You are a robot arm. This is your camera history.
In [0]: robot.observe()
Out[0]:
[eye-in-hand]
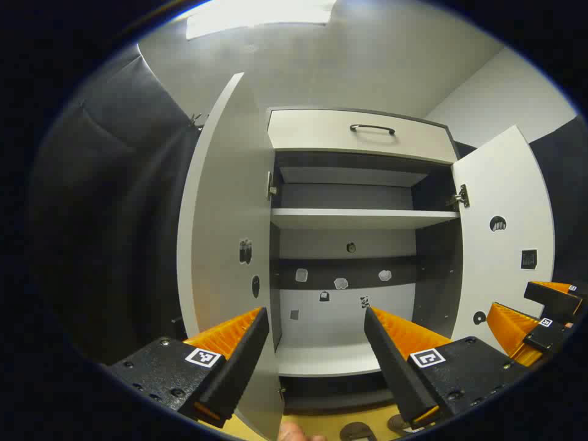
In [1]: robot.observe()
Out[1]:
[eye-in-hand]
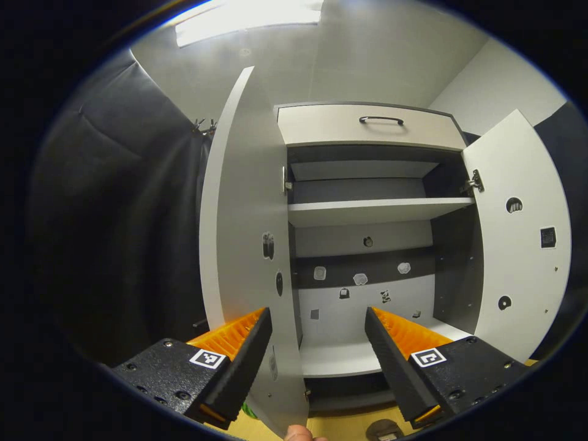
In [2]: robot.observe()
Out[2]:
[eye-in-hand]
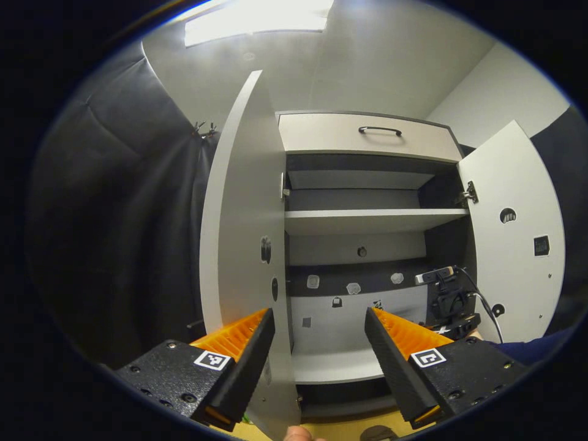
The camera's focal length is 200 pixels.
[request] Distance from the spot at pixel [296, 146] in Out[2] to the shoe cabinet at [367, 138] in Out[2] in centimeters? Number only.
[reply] 17.4
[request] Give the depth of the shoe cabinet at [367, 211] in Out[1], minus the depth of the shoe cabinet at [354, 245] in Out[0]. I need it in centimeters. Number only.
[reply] -17.3
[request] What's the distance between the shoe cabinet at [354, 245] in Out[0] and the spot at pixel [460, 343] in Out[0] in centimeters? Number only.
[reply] 54.5
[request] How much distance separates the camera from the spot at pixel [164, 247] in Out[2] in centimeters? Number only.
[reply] 60.2
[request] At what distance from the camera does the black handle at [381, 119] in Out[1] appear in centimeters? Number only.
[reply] 39.1
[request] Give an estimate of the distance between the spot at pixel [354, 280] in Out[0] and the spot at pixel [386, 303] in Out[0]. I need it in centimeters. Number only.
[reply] 15.8
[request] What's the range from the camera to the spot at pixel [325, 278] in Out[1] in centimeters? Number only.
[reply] 57.4
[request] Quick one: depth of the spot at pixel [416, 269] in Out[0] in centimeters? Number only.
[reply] 55.0
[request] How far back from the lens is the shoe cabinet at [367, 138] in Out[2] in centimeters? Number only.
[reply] 41.1
